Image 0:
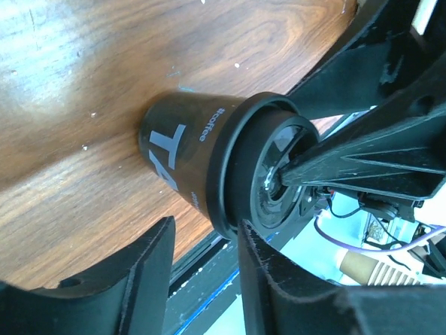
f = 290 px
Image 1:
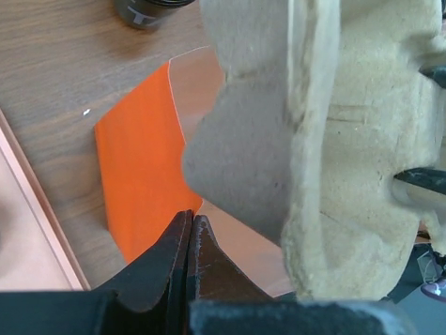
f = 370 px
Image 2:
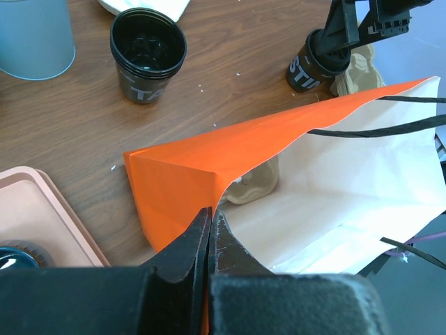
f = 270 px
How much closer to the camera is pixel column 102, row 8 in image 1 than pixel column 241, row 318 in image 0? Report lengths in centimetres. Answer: 7.7
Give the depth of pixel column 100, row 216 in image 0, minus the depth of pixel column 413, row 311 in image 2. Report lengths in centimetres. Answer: -29.6
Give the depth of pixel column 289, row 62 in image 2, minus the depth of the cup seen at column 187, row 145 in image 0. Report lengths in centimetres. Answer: 39.2
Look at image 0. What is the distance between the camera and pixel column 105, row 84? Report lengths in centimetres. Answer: 18.5
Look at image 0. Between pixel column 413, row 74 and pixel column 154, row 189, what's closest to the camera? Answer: pixel column 413, row 74
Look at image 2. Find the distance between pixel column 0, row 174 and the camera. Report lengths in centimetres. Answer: 29.3
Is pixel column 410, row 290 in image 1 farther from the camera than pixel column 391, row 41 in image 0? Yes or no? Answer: Yes.
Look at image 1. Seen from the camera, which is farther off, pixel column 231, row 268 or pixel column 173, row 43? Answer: pixel column 173, row 43
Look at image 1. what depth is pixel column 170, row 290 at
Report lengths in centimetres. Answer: 7.5
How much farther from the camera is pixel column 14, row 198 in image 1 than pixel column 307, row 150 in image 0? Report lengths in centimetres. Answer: 16.7
